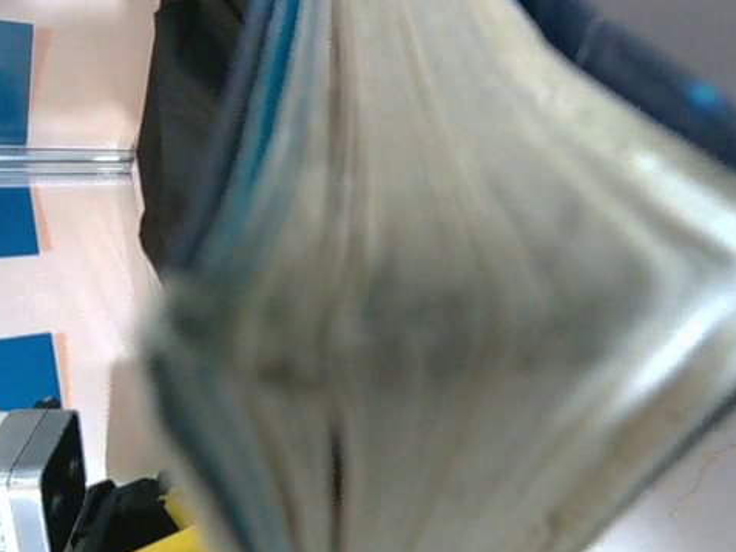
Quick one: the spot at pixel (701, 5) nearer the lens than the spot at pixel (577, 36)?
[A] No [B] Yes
[B]
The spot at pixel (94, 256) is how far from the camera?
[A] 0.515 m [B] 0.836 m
[B]
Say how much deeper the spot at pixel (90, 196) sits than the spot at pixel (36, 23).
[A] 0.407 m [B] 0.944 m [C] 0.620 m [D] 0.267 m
[D]
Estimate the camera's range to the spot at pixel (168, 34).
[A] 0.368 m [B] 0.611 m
[A]
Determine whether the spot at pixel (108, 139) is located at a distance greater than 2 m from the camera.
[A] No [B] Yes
[A]
